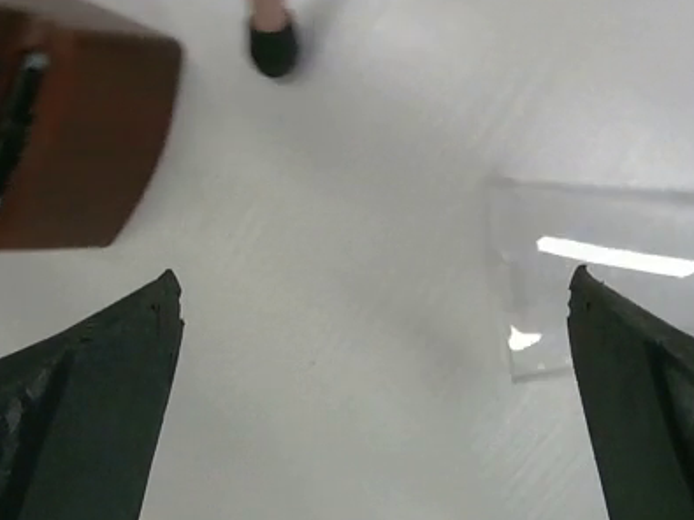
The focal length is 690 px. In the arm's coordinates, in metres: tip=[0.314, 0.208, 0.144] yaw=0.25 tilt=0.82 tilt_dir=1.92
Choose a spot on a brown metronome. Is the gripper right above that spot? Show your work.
Brown metronome: at (4, 106)
Spot straight below the gripper: (422, 232)
Gap right in the image ~ -0.129 m
Gap up in the image ~ 0.048 m
Image right, in the arm's axes = (cos(yaw), sin(yaw)) = (cos(0.25), sin(0.25)) = (0.969, 0.247)
Image up, in the arm's axes = (-sin(yaw), cos(yaw)) = (-0.247, 0.969)
Move = gap right * image right + gap up * image up = -0.129 * (0.969, 0.247) + 0.048 * (-0.247, 0.969) = (-0.137, 0.015) m
Target = tip + move = (0.314, 0.208) + (-0.137, 0.015) = (0.177, 0.223) m
Distance to move = sqrt((-0.137)**2 + 0.015**2) = 0.138 m
Lined up (within 0.02 m)? 0.138 >= 0.02, so no
